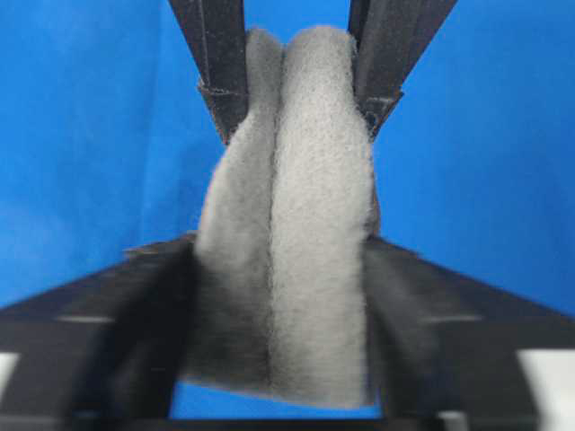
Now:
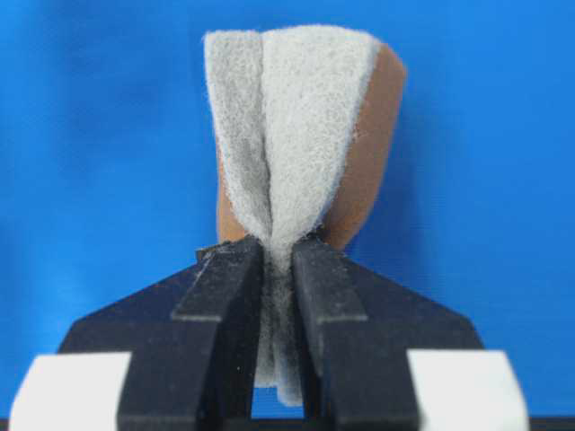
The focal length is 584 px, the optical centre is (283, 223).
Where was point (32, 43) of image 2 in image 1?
[151, 216]
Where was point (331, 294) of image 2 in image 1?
on the gripper
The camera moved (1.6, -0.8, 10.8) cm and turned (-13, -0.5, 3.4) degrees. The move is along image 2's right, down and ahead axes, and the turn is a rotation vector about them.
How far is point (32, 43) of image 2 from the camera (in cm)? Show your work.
In image 1: (151, 216)
Lens distortion: small
Without the rotation = (151, 216) rotated by (13, 0.5, -3.4) degrees = (149, 89)
Shift in x = 149 - 32 = 117 px
Pixels from centre = 149 - 283 = -134 px
Depth = (focal length * move right - pixels from centre * move ahead) / shift = (584 * 1.6 - (-134) * 10.8) / 117 = (934.4 - (-1447.2)) / 117 = 2381.6 / 117 = 20.4 cm
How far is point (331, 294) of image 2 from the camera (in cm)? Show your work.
In image 1: it moves with the camera, so can't triangulate
Depth: about 9.5 cm
